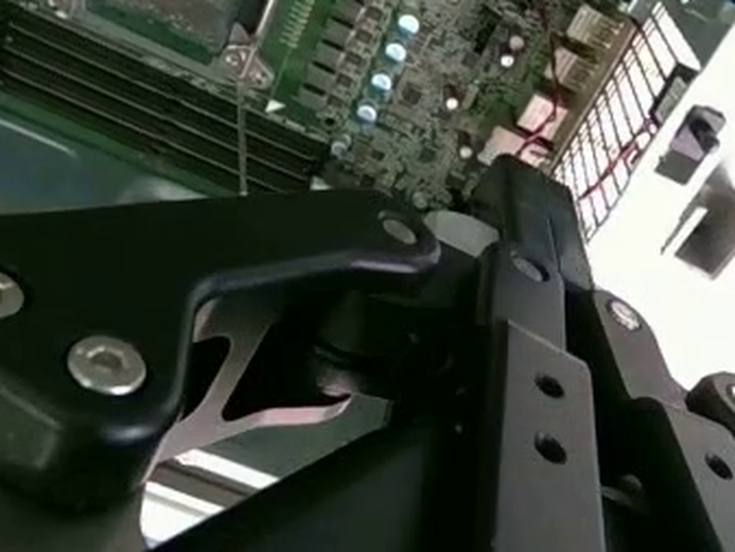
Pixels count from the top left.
How far does point <201, 127> lie from the point of view of this shot?
=> I'd say 0.373 m.
How far does point <424, 310> lie from the point of view of this shot?
=> I'd say 0.108 m.
How far does point <633, 535> lie from the point of view of this shot?
=> I'd say 0.086 m.
How far does point <225, 417> lie from the point of view of this shot?
=> I'd say 0.105 m.
How far does point <339, 125> lie from the point of view of this shot?
=> I'd say 0.365 m.
